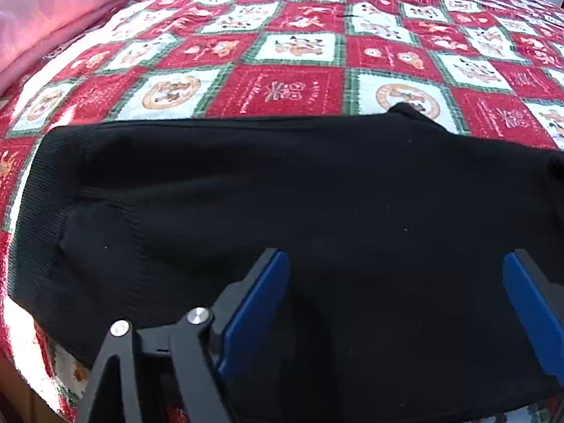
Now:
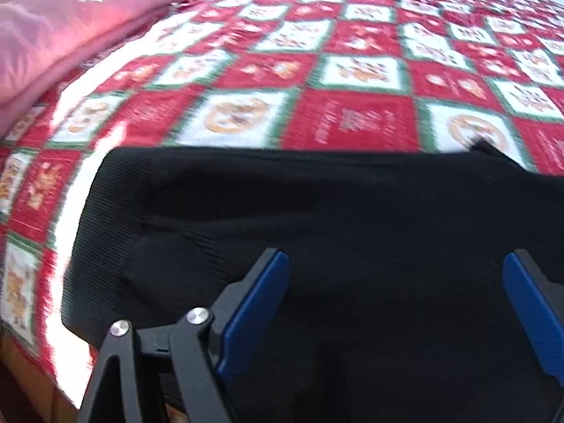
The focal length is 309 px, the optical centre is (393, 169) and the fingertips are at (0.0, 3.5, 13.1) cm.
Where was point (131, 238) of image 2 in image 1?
[66, 210]
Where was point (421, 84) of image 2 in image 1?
[357, 57]
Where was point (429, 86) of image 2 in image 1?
[364, 58]
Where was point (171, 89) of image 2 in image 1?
[118, 73]
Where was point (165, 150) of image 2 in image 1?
[100, 126]
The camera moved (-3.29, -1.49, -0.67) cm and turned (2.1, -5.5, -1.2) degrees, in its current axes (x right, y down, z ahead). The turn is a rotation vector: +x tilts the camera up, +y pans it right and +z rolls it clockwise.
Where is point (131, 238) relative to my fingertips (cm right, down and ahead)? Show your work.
In image 1: (66, 210)
Lens distortion: too large to triangulate
Estimated depth ≈ 11.9 cm
Right of the camera ≈ -14.2 cm
Down from the camera ≈ 3.8 cm
Offset = (right, down, depth) − fingertips = (-14.2, 3.8, 11.9) − (0.0, 3.5, 13.1) = (-14.2, 0.3, -1.2) cm
Is that point where the fingertips would close? no
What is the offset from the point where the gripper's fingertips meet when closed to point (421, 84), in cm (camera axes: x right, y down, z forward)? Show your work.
In image 1: (357, 57)
Lens distortion: too large to triangulate
Estimated depth ≈ 29.4 cm
Right of the camera ≈ 2.8 cm
Down from the camera ≈ -8.3 cm
Offset = (right, down, depth) − fingertips = (2.8, -8.3, 29.4) − (0.0, 3.5, 13.1) = (2.8, -11.8, 16.3) cm
Is that point where the fingertips would close? no
